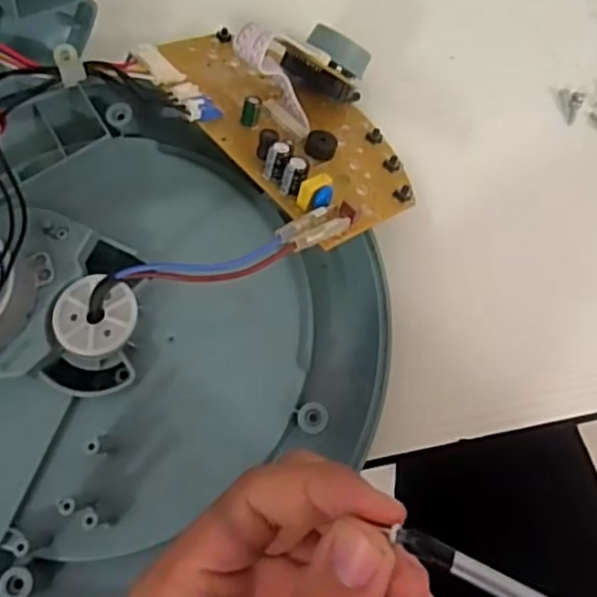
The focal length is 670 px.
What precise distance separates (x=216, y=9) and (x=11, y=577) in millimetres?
279

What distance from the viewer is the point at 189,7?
35.3 cm

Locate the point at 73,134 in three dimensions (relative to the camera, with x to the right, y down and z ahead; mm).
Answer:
(-113, -84, 335)

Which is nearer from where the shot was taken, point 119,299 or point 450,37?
point 119,299

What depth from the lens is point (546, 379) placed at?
1.025 feet

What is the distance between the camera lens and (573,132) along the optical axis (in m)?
0.33

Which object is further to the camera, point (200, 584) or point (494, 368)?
point (494, 368)

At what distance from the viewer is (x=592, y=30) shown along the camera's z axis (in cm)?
33.9

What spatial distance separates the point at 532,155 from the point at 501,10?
8.7 cm

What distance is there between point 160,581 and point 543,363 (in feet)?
0.64

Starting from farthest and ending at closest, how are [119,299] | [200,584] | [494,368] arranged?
[494,368], [119,299], [200,584]

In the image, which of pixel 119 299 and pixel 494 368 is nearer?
pixel 119 299

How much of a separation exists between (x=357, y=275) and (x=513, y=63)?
0.15 metres

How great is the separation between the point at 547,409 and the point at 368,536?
0.17 meters

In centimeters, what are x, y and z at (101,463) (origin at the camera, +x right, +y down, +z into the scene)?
(-7.8, 6.3, 28.3)

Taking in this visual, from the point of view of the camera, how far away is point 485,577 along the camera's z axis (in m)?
0.17

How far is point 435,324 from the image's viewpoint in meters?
0.31

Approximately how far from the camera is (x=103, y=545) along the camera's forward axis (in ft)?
0.92

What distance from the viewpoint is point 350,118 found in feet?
1.05

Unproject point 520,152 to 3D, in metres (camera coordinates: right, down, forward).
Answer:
(0.114, -0.076, 0.330)

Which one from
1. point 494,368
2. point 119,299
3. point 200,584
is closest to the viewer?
point 200,584

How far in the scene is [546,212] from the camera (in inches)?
13.02

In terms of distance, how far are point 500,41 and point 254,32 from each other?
0.484 ft
